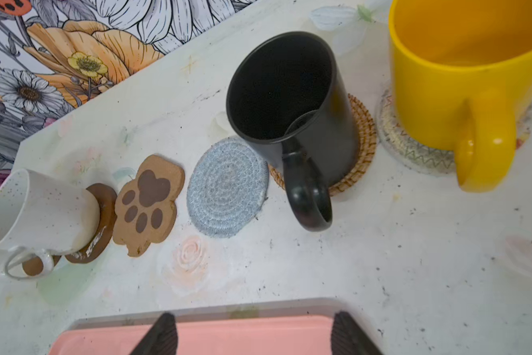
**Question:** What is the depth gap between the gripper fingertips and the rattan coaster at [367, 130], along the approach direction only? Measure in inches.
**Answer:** about 6.7 in

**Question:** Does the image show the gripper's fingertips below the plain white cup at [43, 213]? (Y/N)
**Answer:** Y

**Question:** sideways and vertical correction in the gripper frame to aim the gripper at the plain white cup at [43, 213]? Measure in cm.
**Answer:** left by 23.8 cm and down by 9.0 cm

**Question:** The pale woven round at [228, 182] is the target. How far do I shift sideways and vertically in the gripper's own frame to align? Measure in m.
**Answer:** left by 0.025 m and down by 0.055 m

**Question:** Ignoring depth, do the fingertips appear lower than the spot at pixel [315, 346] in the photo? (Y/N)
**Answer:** N

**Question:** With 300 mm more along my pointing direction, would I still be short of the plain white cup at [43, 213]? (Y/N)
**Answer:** N

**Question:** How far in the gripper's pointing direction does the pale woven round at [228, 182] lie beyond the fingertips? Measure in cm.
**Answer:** about 20.1 cm

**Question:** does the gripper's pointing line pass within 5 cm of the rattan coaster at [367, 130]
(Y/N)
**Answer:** N

